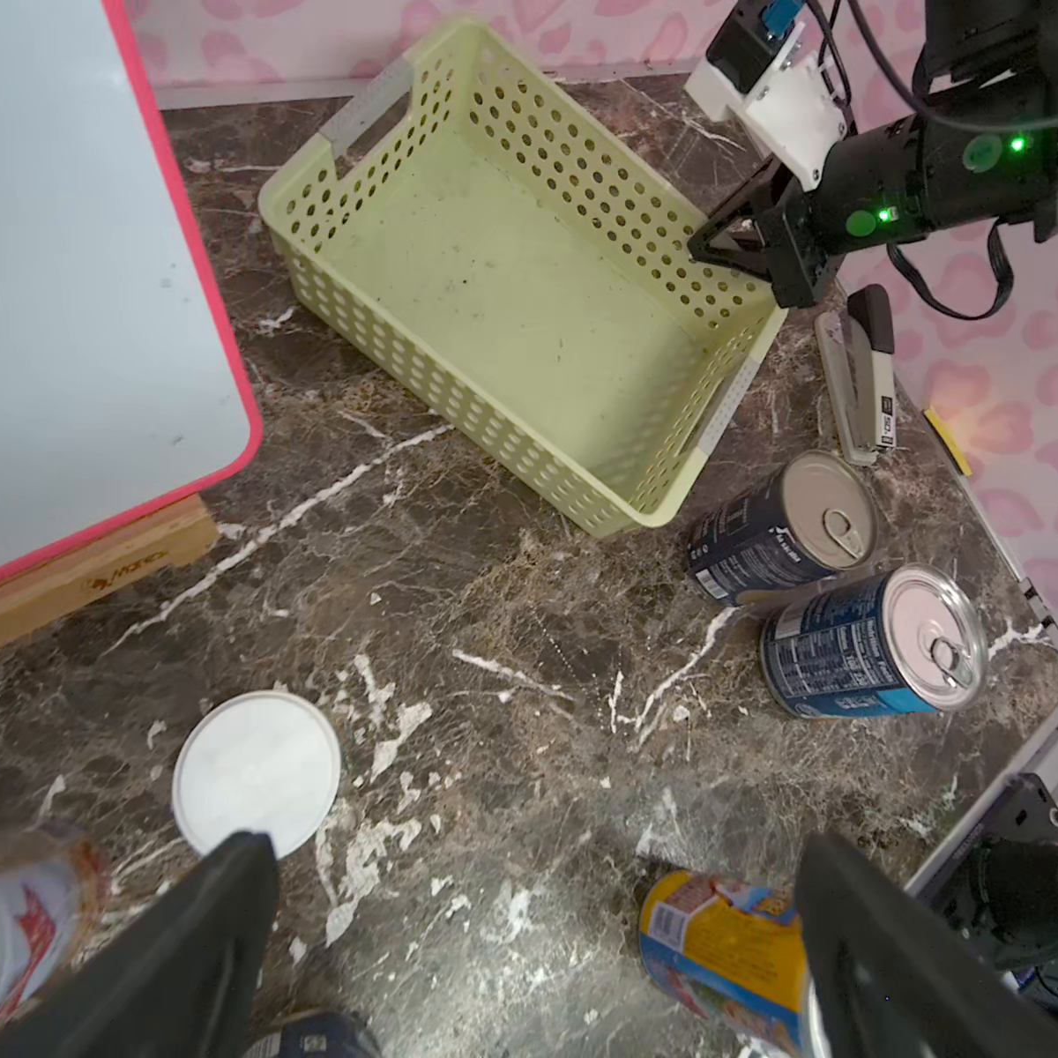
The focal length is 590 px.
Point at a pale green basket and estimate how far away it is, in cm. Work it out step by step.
Location: (514, 275)
Opposite edges: (424, 403), (635, 154)
Size in the image = sqrt((635 - 424)^2 + (403 - 154)^2) = 326 px
Real size: about 23.7 cm
Distance from the camera = focal length * real size / size in the image = 590 * 23.7 / 326 = 42.9 cm
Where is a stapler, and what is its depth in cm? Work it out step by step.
Location: (858, 376)
Opposite edges: (852, 294), (867, 465)
Size in the image = sqrt((867 - 852)^2 + (465 - 294)^2) = 172 px
Real size: about 15.2 cm
Distance from the camera = focal length * real size / size in the image = 590 * 15.2 / 172 = 52.1 cm
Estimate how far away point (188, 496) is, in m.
0.302
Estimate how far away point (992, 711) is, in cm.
51.7
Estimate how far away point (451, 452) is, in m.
0.414
